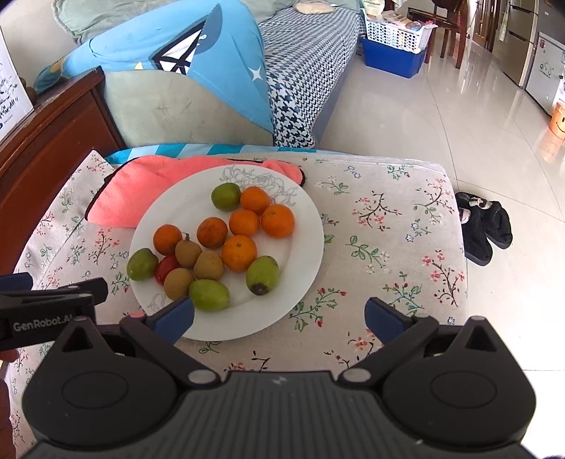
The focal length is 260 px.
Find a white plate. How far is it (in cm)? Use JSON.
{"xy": [185, 204], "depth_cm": 29.5}
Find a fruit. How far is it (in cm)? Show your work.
Pixel: (261, 278)
Edge pixels: (262, 255), (262, 294)
Apparent size = 294 - 255 = 39 px
True size ≈ 3.4 cm
Depth = focal length · true size / apparent size = 260 · 3.4 / 39 = 22.7 cm
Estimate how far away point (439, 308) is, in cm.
21.1
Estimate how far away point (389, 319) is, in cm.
9.7
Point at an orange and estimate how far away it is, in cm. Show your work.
Pixel: (240, 249)
Edge pixels: (227, 266), (250, 238)
Apparent size = √((250 - 227)² + (266 - 238)²) = 36 px
True size ≈ 3.3 cm
Depth = focal length · true size / apparent size = 260 · 3.3 / 36 = 23.8 cm
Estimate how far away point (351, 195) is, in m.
0.302
